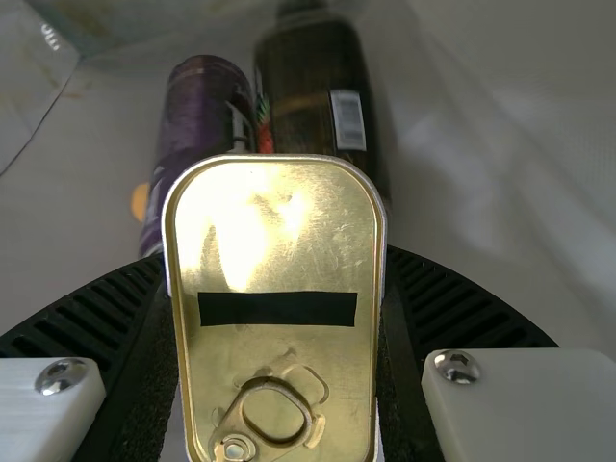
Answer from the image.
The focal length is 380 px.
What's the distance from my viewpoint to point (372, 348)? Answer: approx. 9.6 cm
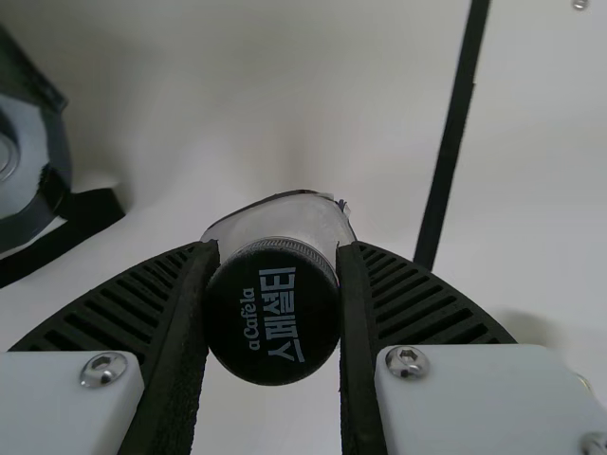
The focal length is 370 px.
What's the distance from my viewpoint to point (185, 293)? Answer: approx. 9.2 cm
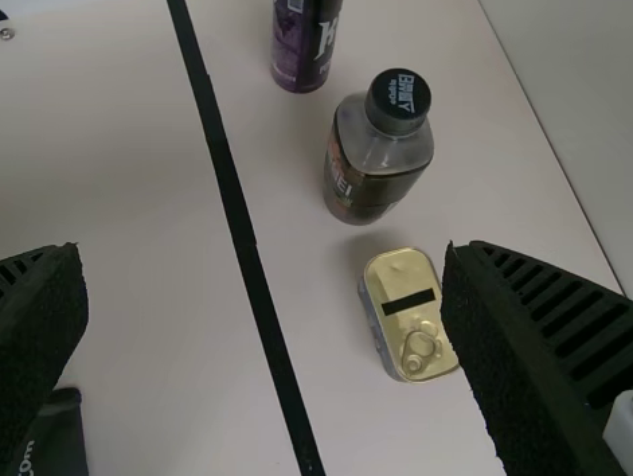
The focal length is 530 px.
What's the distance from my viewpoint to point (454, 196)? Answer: approx. 49.1 cm
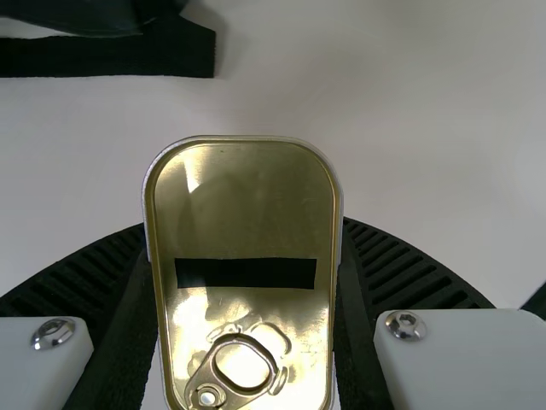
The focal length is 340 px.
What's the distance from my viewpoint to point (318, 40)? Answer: approx. 20.9 cm
